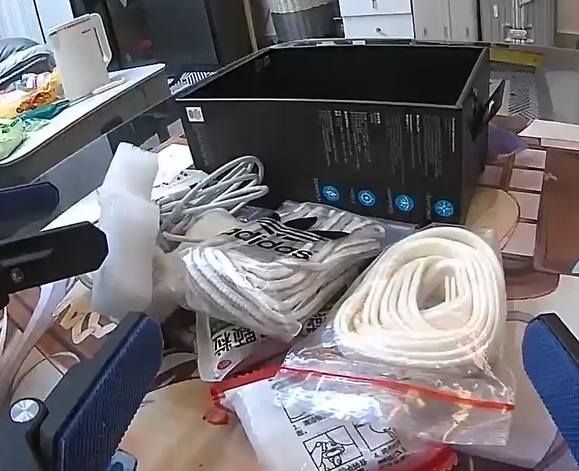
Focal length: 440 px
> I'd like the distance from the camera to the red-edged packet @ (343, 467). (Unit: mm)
Maybe 117 millimeters.
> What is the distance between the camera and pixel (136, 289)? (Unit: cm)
About 17.5 centimeters.
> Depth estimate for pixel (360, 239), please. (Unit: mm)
Maybe 197 millimeters.
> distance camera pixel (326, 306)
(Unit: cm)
18.3 centimeters, roughly.
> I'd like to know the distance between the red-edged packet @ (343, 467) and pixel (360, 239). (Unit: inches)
roughly 4.2 inches
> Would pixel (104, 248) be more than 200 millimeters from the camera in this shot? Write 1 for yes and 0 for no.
0
